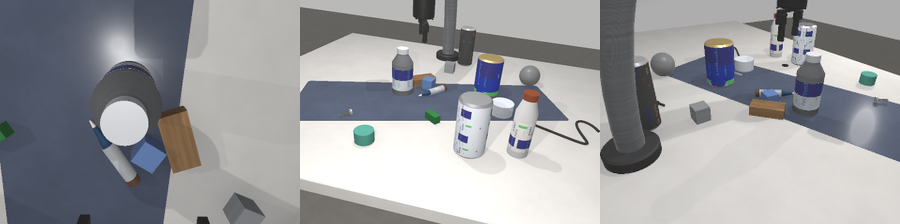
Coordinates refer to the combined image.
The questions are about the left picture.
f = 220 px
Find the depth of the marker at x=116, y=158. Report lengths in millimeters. 267 mm.
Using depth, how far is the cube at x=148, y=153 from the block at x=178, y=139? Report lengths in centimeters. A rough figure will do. I get 4 cm.
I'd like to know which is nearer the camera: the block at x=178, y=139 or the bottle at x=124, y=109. The bottle, it seems.
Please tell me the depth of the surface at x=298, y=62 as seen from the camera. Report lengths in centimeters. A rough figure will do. The depth is 26 cm.
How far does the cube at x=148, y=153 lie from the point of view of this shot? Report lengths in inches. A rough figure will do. I'd estimate 10 in.
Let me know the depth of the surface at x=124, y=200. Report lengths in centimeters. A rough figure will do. Somewhere near 31 cm.
